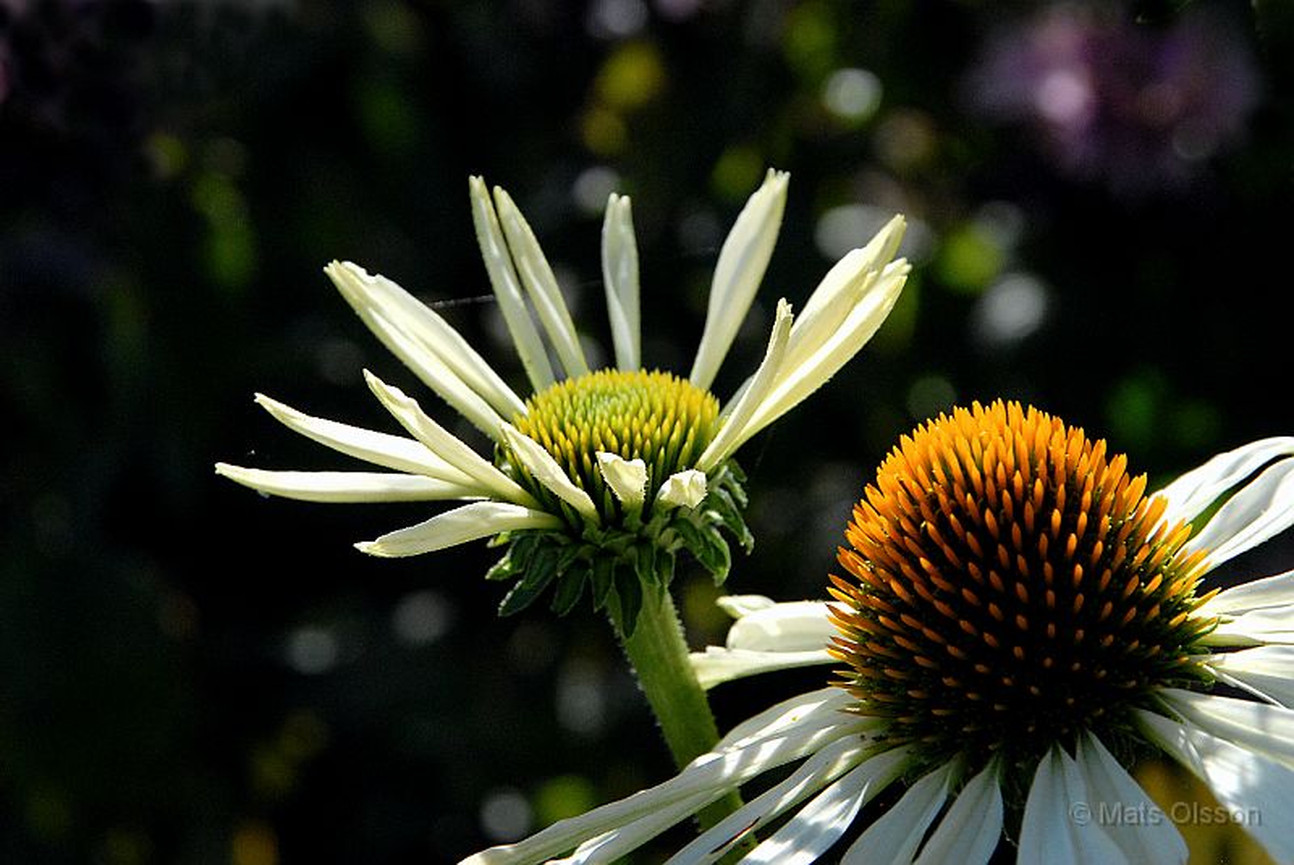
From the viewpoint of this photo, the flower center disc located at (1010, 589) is 0.236 meters away.
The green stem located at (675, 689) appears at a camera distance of 0.233 meters.
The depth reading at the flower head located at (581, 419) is 0.252 meters.
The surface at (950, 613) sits 0.235 meters from the camera.
